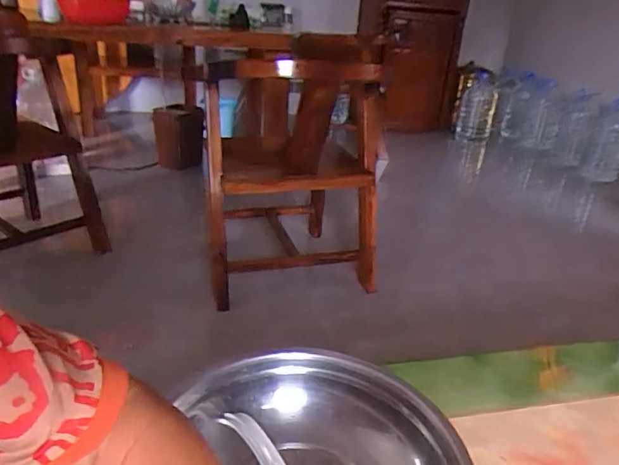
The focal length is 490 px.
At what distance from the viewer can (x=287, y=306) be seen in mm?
1715

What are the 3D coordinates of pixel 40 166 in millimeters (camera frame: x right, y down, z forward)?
(-1295, -319, 2380)

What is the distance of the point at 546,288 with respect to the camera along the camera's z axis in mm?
1639

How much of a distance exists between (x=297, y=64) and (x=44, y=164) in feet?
5.625

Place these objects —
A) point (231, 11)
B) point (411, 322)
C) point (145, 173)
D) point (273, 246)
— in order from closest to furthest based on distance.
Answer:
point (411, 322)
point (273, 246)
point (231, 11)
point (145, 173)

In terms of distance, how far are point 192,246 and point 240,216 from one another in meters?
0.309

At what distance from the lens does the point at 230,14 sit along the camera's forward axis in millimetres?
2378

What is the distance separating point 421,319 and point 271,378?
4.000ft

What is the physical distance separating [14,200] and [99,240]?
44.9cm

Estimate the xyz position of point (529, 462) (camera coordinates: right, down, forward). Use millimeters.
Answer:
(214, 223, 481)

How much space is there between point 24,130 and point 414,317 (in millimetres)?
1442

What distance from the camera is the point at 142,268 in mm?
2125

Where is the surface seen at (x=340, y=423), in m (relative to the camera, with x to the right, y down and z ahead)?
(0.029, 0.183, 0.473)

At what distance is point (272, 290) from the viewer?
169.5 centimetres

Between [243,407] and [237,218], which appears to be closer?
[243,407]

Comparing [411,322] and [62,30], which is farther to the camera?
[62,30]

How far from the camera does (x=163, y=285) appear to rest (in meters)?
2.057

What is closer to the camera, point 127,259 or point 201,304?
point 201,304

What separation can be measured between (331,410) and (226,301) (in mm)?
1037

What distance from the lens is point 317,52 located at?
1.241 m

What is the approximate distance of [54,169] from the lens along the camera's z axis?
94.26 inches

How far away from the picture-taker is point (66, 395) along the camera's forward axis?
275mm

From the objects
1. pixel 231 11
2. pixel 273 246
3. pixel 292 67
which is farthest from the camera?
pixel 231 11
